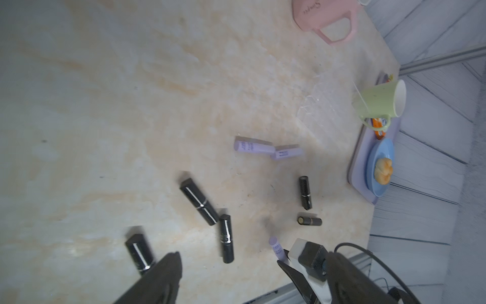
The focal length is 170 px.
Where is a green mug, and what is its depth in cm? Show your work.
Position in the image: (380, 101)
Edges: (375, 86), (389, 125)
Size in the image = sqrt((389 - 375)^2 + (125 - 86)^2) = 41 px
Actual size: about 10.0 cm
Depth = focal length * actual size / size in the image = 170 * 10.0 / 41 = 41.5 cm
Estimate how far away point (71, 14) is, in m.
0.162
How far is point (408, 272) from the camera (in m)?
0.647
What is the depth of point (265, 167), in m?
0.326
